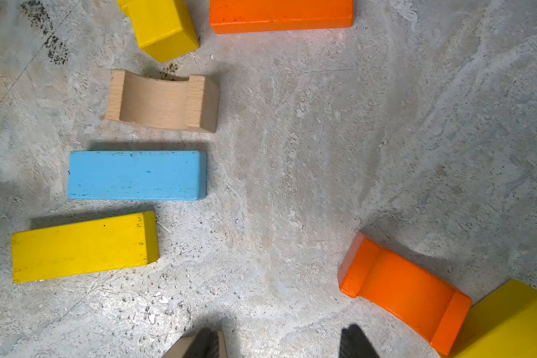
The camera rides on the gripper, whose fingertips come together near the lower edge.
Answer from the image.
**Camera distance of the orange arch block @ <379, 276>, in centimetres?**
19.0

**How far does the hand need to go straight ahead to be even with the blue block @ <109, 175>, in centimetres?**
12.2

**left/right distance from the fingertips to the orange arch block @ <379, 276>
(Unit: centimetres) Count right as positive.**
6.1

**Is the blue block @ <109, 175> located at the right of the gripper, in this picture? Return a boolean.**
false

